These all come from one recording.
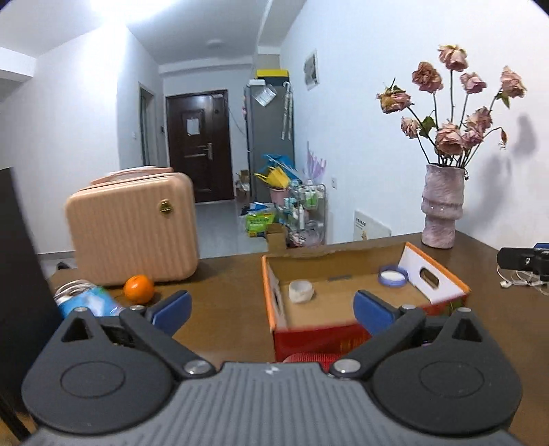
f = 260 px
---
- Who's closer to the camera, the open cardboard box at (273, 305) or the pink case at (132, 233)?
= open cardboard box
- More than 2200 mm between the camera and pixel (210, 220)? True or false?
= True.
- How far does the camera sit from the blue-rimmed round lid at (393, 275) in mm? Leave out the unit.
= 516
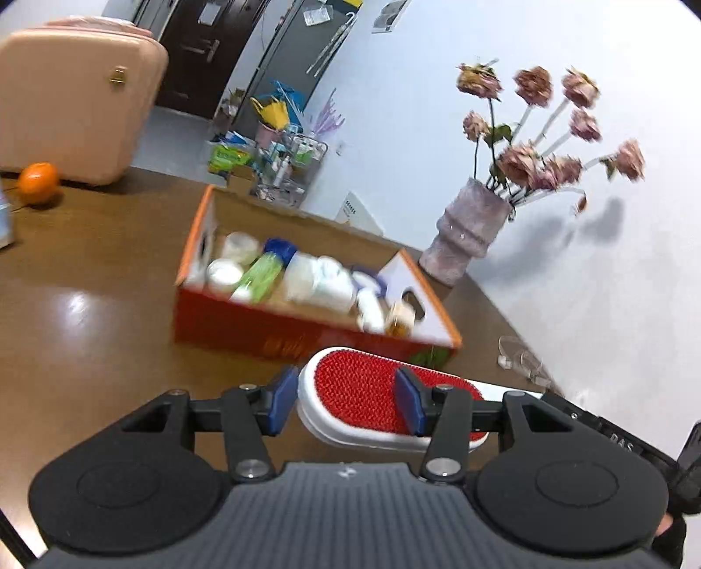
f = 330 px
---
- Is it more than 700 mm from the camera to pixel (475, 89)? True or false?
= False.
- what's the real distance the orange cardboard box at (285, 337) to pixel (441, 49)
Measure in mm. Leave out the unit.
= 1572
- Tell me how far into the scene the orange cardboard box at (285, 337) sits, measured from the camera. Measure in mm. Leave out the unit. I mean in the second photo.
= 300
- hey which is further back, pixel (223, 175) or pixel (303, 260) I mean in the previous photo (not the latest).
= pixel (223, 175)
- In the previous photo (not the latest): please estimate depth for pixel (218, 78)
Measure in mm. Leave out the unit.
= 4135
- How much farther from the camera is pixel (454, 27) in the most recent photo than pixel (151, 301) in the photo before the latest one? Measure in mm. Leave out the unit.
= 646
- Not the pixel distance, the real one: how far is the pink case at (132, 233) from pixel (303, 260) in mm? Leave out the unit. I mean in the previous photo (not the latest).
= 364
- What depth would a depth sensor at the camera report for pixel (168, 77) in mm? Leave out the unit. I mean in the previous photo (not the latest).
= 3926
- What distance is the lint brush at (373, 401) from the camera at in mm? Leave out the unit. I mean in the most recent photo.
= 134
